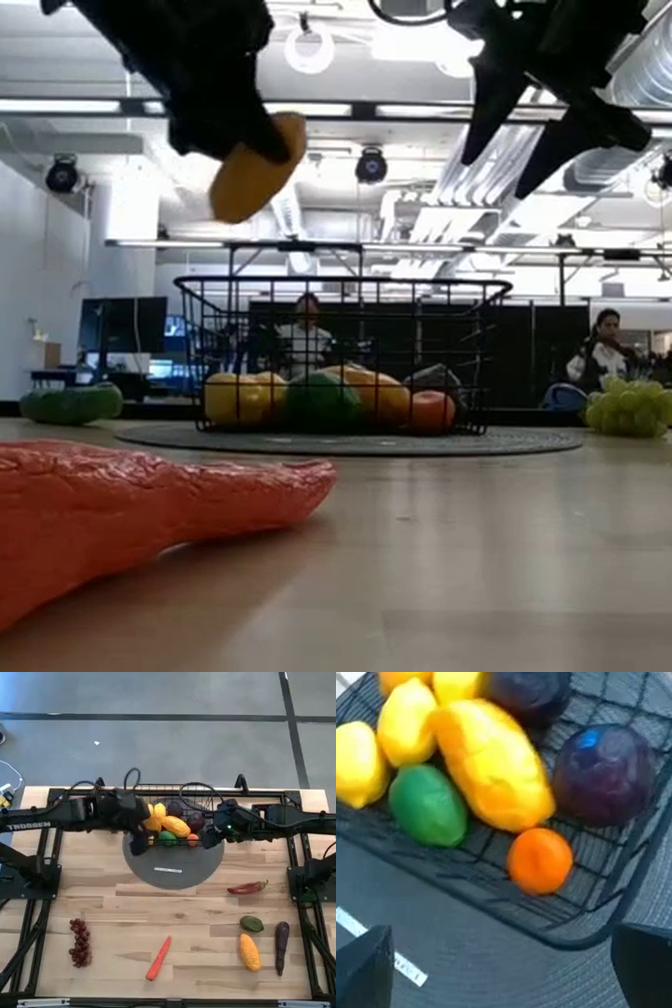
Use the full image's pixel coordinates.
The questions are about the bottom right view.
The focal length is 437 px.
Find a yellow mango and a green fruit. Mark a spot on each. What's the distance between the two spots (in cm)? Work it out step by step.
Yellow mango: at (489, 759), depth ≈ 29.1 cm
Green fruit: at (427, 804), depth ≈ 30.6 cm
Gap across the image ≈ 5.1 cm
Depth gap = 30.6 − 29.1 = 1.5 cm
Total distance = √(gap across the image² + depth gap²) = √(5.1² + 1.5²) = 5.3 cm
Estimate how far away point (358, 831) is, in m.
0.38
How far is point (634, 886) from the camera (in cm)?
18.2
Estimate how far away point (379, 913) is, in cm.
35.3
